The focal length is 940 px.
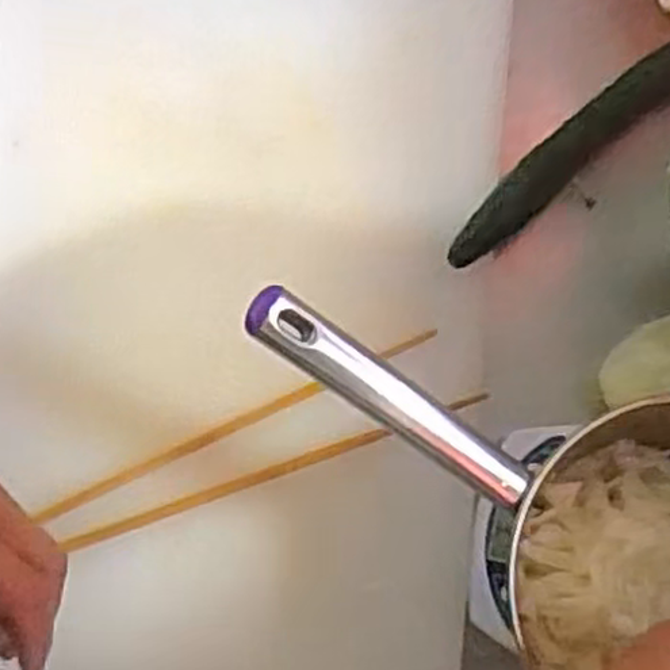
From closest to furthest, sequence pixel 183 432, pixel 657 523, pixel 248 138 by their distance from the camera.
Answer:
1. pixel 657 523
2. pixel 183 432
3. pixel 248 138

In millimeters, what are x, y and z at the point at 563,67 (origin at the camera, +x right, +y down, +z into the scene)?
(199, -233, 859)

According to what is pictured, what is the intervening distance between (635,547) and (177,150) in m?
0.374

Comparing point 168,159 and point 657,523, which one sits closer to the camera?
point 657,523

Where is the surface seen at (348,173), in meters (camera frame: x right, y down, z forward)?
(0.008, -0.107, 0.638)

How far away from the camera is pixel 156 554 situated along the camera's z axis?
1.848 ft

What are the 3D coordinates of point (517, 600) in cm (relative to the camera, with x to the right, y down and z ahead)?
(9.6, 14.0, 49.1)

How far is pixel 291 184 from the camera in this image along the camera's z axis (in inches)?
24.73

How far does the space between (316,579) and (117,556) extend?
123 mm

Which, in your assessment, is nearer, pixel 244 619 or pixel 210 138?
pixel 244 619

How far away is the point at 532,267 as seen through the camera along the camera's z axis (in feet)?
2.285

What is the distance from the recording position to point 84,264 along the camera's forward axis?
0.605 m

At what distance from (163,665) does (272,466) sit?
13.7 cm

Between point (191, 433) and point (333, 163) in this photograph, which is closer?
point (191, 433)

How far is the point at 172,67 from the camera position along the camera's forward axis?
64.4cm

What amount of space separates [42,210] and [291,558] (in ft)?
0.906

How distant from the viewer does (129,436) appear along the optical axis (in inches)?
22.80

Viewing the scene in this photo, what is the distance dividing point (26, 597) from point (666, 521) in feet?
1.115

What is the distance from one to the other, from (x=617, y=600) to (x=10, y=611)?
0.307 m

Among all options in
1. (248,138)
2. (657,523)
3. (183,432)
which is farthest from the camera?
(248,138)

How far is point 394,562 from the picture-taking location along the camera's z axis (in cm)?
56.0

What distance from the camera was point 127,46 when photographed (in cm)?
64.1

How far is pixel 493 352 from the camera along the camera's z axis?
71.4cm
